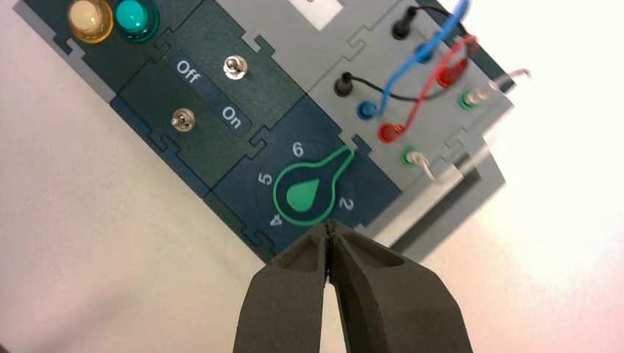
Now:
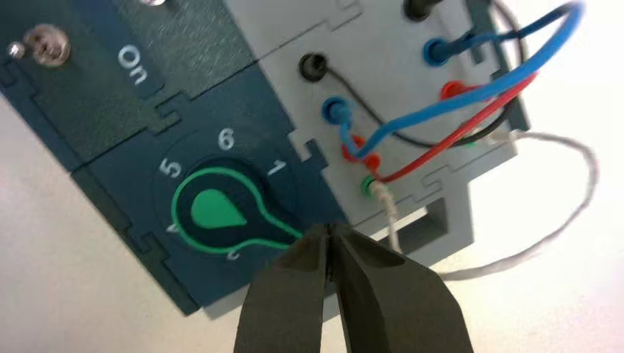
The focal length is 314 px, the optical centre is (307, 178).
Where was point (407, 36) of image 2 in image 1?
[400, 49]
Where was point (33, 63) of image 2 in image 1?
[176, 132]
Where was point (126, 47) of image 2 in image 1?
[226, 108]
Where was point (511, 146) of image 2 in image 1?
[506, 99]
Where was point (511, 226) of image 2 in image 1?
[556, 182]
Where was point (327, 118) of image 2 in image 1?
[362, 117]
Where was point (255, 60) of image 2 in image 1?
[305, 93]
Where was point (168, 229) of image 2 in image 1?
[271, 224]
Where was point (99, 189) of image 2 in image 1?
[222, 204]
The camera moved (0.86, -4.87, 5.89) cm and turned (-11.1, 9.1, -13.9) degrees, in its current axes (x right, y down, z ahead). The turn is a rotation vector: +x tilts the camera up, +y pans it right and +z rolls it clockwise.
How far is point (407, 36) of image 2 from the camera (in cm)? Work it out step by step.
Match in image 1: (400, 49)
Lens distortion: small
Without the rotation = (400, 49) rotated by (11.1, -9.1, 13.9) degrees = (391, 2)
Shift in y = 2 - 36 = -34 px
Pixels from centre = 2 - 178 = -176 px
Depth = (focal length × move down - pixels from centre × move ahead) / shift = (314 × (-4.87) - (-176) × 5.89) / (-34) = (-1529.18 - (-1036.64)) / (-34) = -492.54 / (-34) = 14.5 cm
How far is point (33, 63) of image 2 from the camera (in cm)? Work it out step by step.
Match in image 1: (176, 132)
Lens distortion: small
Without the rotation = (176, 132) rotated by (11.1, -9.1, 13.9) degrees = (128, 19)
Shift in x = 128 - 33 = 95 px
Pixels from centre = 128 - 307 = -179 px
Depth = (focal length × move right - pixels from centre × move ahead) / shift = (314 × 0.86 - (-179) × 5.89) / 95 = (270.04 - (-1054.31)) / 95 = 1324.35 / 95 = 13.9 cm
